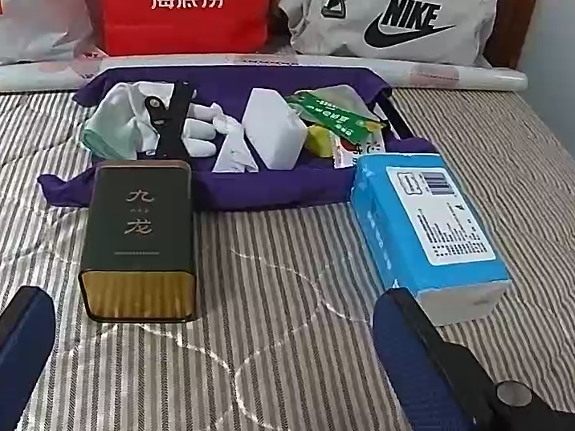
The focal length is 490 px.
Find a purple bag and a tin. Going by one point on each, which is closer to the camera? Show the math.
Purple bag: at (271, 185), depth ~ 44.0 cm
Tin: at (140, 241), depth ~ 33.7 cm
Compare the depths: 33.7 < 44.0
Answer: tin
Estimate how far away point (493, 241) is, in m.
0.43
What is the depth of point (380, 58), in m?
0.65
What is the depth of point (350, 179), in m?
0.45
